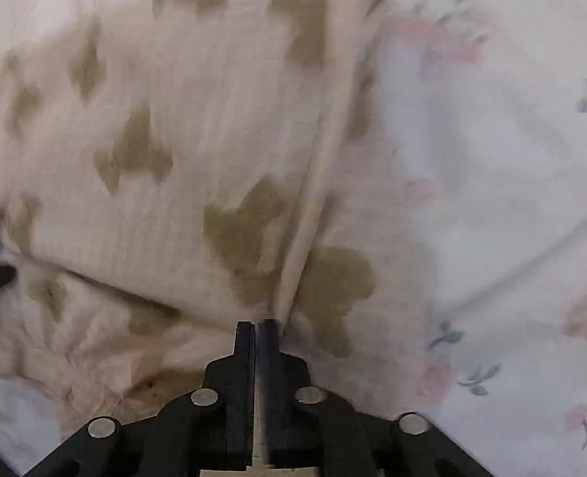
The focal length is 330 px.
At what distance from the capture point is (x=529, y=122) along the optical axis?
11.2cm

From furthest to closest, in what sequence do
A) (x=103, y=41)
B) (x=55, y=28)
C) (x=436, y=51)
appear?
(x=55, y=28), (x=103, y=41), (x=436, y=51)

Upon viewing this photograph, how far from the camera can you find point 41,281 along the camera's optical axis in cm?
16.2

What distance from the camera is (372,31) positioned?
4.91 inches

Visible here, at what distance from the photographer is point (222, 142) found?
0.130 meters

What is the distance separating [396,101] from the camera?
0.418 feet

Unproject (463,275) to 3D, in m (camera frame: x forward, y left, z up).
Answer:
(0.125, -0.071, -0.015)

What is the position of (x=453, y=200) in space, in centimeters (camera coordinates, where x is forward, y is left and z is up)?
(12.5, -6.6, 1.6)

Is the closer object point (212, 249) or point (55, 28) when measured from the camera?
point (212, 249)

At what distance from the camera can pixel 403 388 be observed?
131mm

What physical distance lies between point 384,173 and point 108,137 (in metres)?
0.136

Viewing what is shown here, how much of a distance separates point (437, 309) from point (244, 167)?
0.099m

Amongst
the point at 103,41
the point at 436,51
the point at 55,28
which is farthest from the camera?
the point at 55,28

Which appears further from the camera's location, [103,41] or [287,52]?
[103,41]

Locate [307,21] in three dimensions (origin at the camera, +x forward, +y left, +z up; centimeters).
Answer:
(12.1, -0.8, 9.3)

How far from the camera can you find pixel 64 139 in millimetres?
158

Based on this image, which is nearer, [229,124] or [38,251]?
[229,124]

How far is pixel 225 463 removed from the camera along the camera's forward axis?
6.3 cm

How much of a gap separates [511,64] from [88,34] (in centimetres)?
24.1

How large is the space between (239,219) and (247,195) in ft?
0.033

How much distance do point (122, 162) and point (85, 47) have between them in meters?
0.097

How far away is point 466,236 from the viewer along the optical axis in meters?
0.124

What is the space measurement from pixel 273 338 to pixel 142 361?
81 mm
